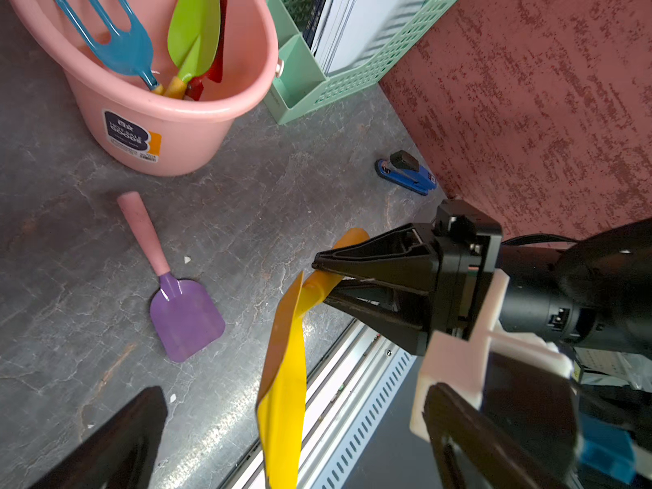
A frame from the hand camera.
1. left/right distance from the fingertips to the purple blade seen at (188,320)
That's 13.5 centimeters left.
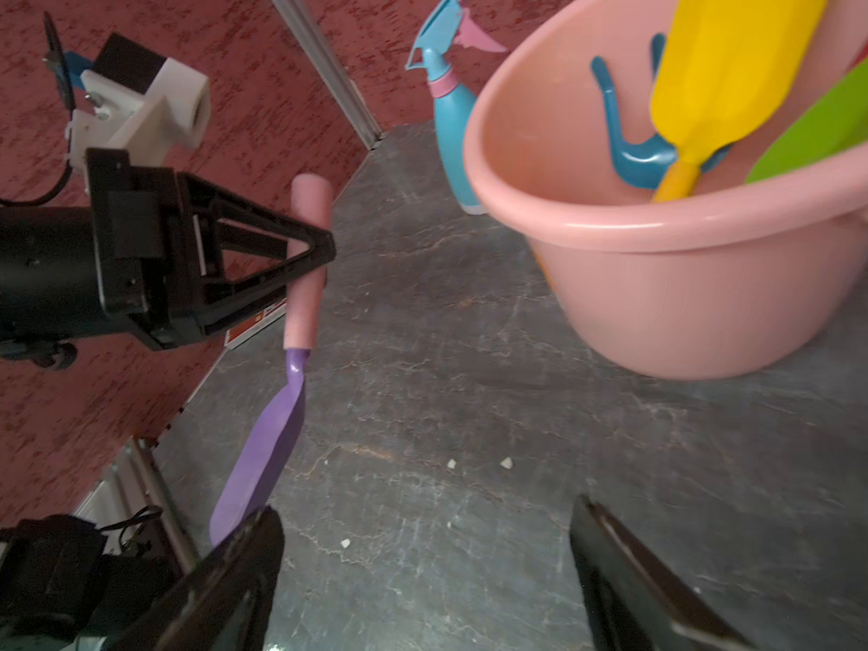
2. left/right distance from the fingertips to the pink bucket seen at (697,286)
That's 11.8 centimeters right.
